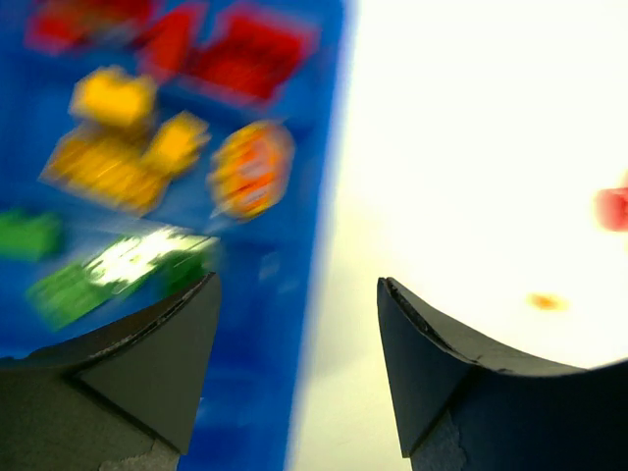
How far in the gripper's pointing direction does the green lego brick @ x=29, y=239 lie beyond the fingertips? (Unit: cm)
5.7 centimetres.

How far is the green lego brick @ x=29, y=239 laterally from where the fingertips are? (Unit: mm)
Left by 160 millimetres.

